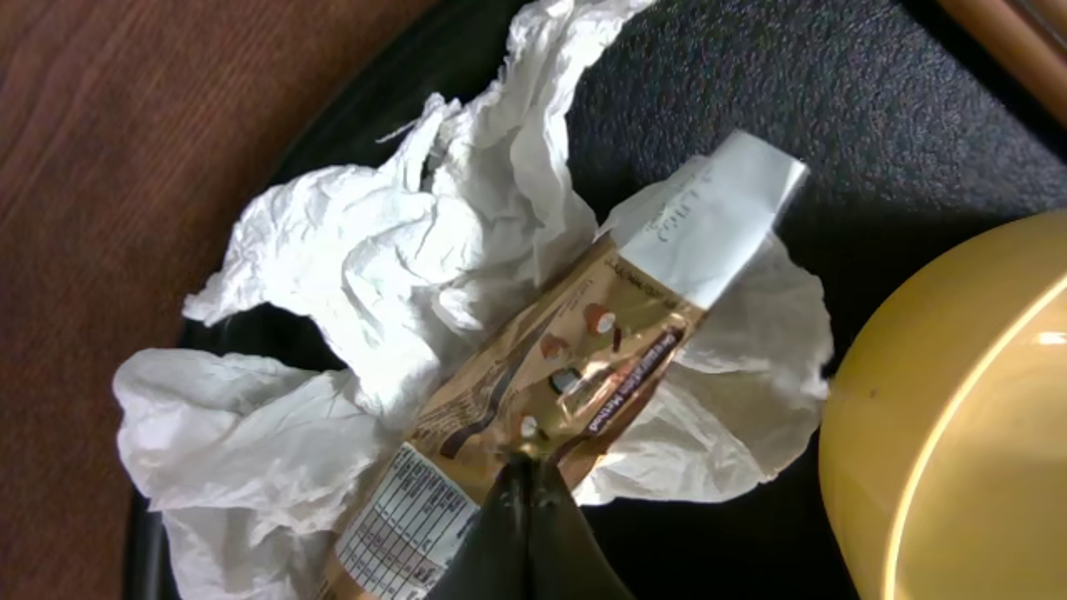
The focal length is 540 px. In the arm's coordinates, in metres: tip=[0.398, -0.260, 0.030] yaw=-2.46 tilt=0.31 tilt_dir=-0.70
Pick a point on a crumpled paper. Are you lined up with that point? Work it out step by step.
Crumpled paper: pixel (384, 285)
Spot straight below the gripper: (541, 420)
Offset right in the picture ≈ -0.026 m
Offset up in the picture ≈ 0.036 m
Picture right, in the arm's axes = (cos(yaw), sin(yaw)) = (cos(-2.46), sin(-2.46)) = (-0.777, -0.630)
Picture up, in the arm's axes = (-sin(yaw), cos(yaw)) = (0.630, -0.777)
Move = offset right × picture right + offset up × picture up = -0.026 × (-0.777, -0.630) + 0.036 × (0.630, -0.777) = (0.043, -0.012) m
New position = tip + move = (0.398, -0.260) + (0.043, -0.012) = (0.441, -0.272) m
Length of the move = √(0.043² + (-0.012)²) = 0.045 m
Lined up (within 0.02 m)? 0.045 ≥ 0.02, so no
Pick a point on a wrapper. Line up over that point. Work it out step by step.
Wrapper: pixel (551, 375)
Spot straight below the gripper: (541, 420)
Offset right in the picture ≈ 0.004 m
Offset up in the picture ≈ 0.022 m
Picture right, in the arm's axes = (cos(yaw), sin(yaw)) = (cos(-2.46), sin(-2.46)) = (-0.777, -0.630)
Picture up, in the arm's axes = (-sin(yaw), cos(yaw)) = (0.630, -0.777)
Move = offset right × picture right + offset up × picture up = 0.004 × (-0.777, -0.630) + 0.022 × (0.630, -0.777) = (0.011, -0.020) m
New position = tip + move = (0.398, -0.260) + (0.011, -0.020) = (0.409, -0.280) m
Length of the move = √(0.011² + (-0.020)²) = 0.023 m
Lined up before the move (within 0.02 m)? 0.023 ≥ 0.02, so no
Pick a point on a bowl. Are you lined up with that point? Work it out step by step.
Bowl: pixel (984, 435)
Spot straight below the gripper: (541, 420)
Offset right in the picture ≈ 0.105 m
Offset up in the picture ≈ -0.001 m
Picture right, in the arm's axes = (cos(yaw), sin(yaw)) = (cos(-2.46), sin(-2.46)) = (-0.777, -0.630)
Picture up, in the arm's axes = (-sin(yaw), cos(yaw)) = (0.630, -0.777)
Move = offset right × picture right + offset up × picture up = 0.105 × (-0.777, -0.630) + (-0.001) × (0.630, -0.777) = (-0.082, -0.065) m
New position = tip + move = (0.398, -0.260) + (-0.082, -0.065) = (0.316, -0.325) m
Length of the move = √((-0.082)² + (-0.065)²) = 0.105 m
Lined up (within 0.02 m)? 0.105 ≥ 0.02, so no
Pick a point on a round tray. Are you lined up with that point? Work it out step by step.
Round tray: pixel (934, 167)
Spot straight below the gripper: (541, 420)
Offset right in the picture ≈ 0.085 m
Offset up in the picture ≈ 0.060 m
Picture right, in the arm's axes = (cos(yaw), sin(yaw)) = (cos(-2.46), sin(-2.46)) = (-0.777, -0.630)
Picture up, in the arm's axes = (-sin(yaw), cos(yaw)) = (0.630, -0.777)
Move = offset right × picture right + offset up × picture up = 0.085 × (-0.777, -0.630) + 0.060 × (0.630, -0.777) = (-0.028, -0.100) m
New position = tip + move = (0.398, -0.260) + (-0.028, -0.100) = (0.370, -0.360) m
Length of the move = √((-0.028)² + (-0.100)²) = 0.104 m
Lined up (within 0.02 m)? 0.104 ≥ 0.02, so no
